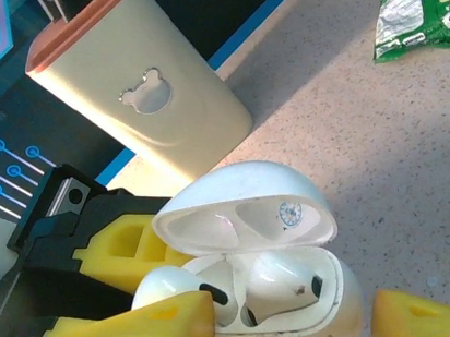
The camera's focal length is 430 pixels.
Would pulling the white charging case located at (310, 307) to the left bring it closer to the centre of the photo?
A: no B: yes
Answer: B
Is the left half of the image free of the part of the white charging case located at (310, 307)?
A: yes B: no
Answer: A
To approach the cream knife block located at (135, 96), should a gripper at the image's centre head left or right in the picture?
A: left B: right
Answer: A
